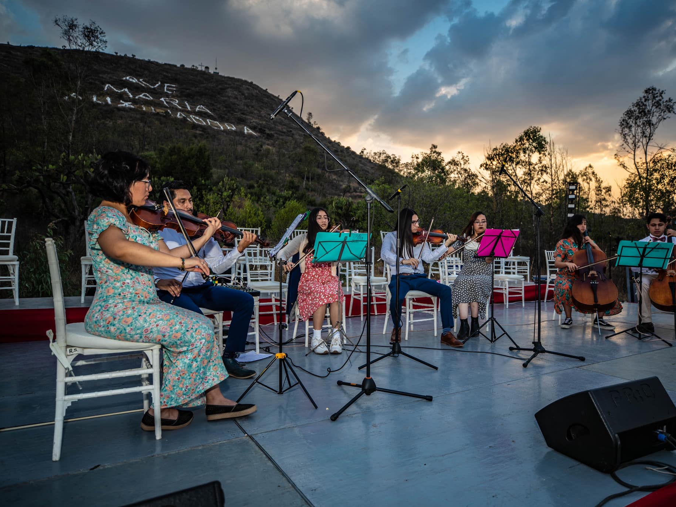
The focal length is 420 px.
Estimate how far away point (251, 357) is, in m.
3.678
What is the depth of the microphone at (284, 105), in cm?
245.5
